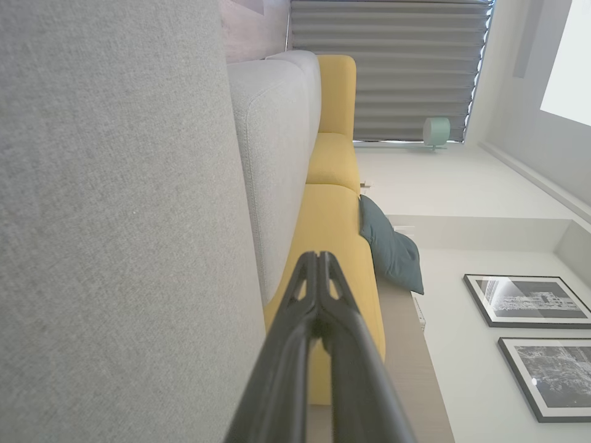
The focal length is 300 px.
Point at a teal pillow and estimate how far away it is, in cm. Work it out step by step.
Pixel: (392, 249)
Edge pixels: (371, 199), (409, 291)
Size in pixels = √((409 − 371)² + (291 − 199)²) = 100 px
Physical size ≈ 50.0 cm
Distance from the camera = focal length × physical size / size in pixels = 300 × 50.0 / 100 = 150.0 cm
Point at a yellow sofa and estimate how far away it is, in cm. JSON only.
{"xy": [328, 228], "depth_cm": 130.2}
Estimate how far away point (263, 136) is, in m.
0.626
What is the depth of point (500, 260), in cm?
208.2
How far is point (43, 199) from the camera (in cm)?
12.7
